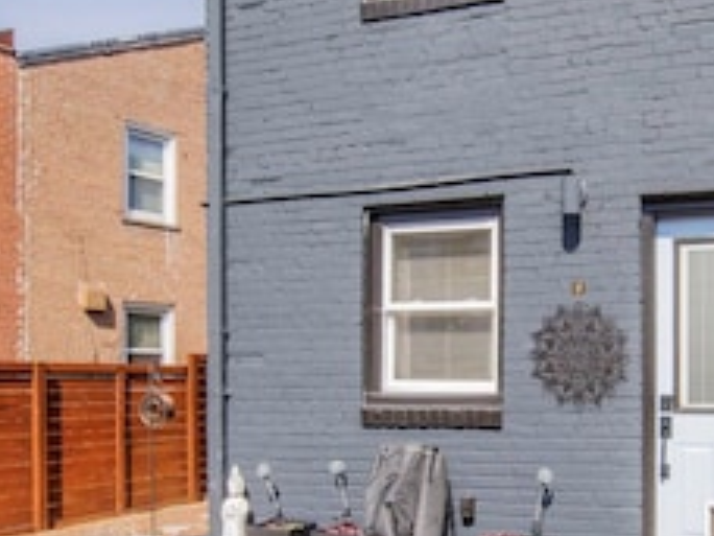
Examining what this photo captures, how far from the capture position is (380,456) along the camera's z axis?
216 inches

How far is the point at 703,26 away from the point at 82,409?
811 centimetres

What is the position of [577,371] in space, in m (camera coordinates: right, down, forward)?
(1.37, 0.64, 5.16)

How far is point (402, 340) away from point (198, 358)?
6.23 m

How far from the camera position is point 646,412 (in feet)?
16.3

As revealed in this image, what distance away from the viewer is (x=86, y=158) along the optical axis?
47.4 ft

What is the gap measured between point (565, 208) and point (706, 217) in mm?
862

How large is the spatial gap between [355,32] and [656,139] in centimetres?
227

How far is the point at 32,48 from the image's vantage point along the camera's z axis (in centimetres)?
1443

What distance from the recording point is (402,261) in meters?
6.10

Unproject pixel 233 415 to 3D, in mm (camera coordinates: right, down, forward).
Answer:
(-842, 1093, 6450)

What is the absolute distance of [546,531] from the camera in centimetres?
515

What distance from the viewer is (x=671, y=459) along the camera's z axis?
195 inches

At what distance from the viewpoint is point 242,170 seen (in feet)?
21.8

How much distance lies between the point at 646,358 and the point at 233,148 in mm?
3366

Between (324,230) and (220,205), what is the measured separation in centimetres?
86

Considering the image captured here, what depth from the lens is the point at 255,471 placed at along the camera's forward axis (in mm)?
6317

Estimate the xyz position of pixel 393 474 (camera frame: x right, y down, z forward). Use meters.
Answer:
(0.25, 1.30, 5.34)
